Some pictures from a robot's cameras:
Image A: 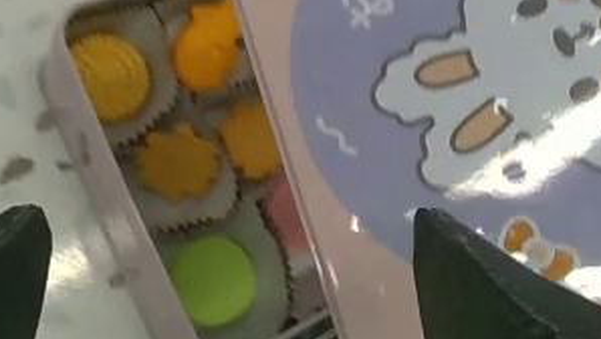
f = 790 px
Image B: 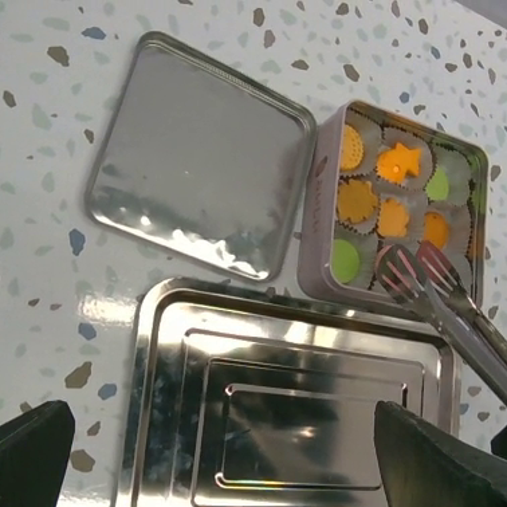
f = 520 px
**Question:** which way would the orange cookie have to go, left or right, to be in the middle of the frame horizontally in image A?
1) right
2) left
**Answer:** 1

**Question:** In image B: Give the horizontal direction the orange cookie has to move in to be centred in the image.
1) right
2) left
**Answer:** 2

